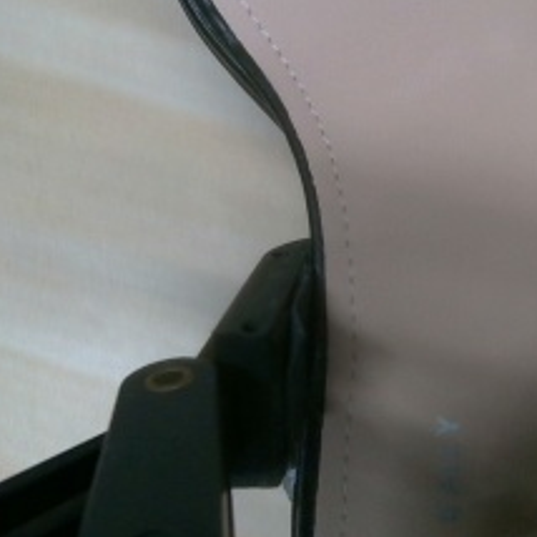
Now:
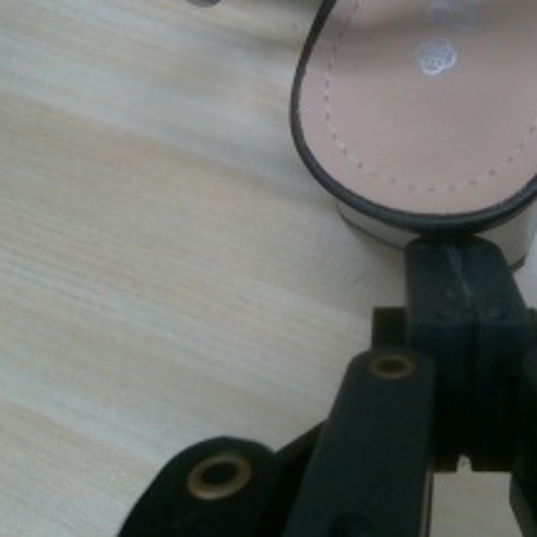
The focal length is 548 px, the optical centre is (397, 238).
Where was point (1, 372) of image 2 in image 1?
[1, 317]
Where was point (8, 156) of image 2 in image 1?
out of view
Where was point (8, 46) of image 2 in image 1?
out of view
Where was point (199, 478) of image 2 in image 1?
on the gripper
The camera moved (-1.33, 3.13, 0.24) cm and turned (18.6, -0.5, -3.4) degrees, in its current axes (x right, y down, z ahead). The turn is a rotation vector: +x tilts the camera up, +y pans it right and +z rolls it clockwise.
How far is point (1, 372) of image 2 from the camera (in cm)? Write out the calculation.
In image 1: (1, 317)
Lens distortion: too large to triangulate
Estimated depth ≈ 14.7 cm
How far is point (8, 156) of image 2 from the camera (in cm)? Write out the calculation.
In image 1: out of view, so can't triangulate
Estimated depth ≈ 16.0 cm
